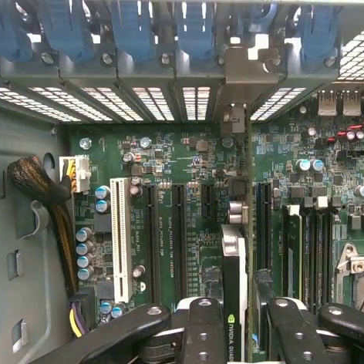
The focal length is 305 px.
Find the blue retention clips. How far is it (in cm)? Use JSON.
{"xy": [197, 26], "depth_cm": 9.6}
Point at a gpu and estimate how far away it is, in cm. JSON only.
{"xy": [235, 293], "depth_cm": 15.4}
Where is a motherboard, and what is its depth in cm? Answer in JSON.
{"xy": [347, 165], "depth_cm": 23.1}
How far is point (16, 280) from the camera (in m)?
0.16
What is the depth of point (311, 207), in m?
0.21
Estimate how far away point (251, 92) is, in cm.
12.8
